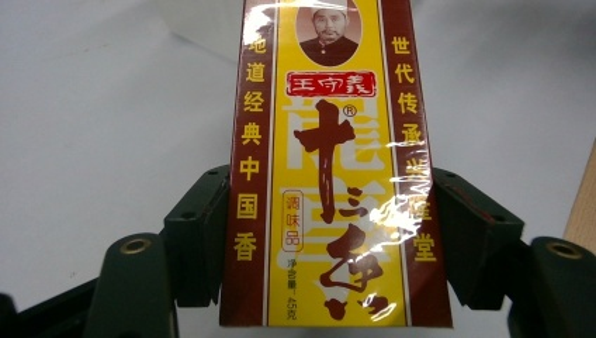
<question>Give me the direct distance from the spot at pixel (94,271) to the white sheet at (113,106). A rough figure will do.</question>
<answer>Best guess: 11 cm.</answer>
<question>Estimate the distance from the camera to the spot at pixel (89,200). A rough figure will do.</question>
<answer>Looks like 16 cm.</answer>
<question>depth of the spot at pixel (353,62)
A rough figure will do.</question>
<answer>Estimated at 10 cm.</answer>
<question>Which of these two is further from the camera: the spot at pixel (16,321), the spot at pixel (449,130)?</question>
<answer>The spot at pixel (449,130) is further.</answer>
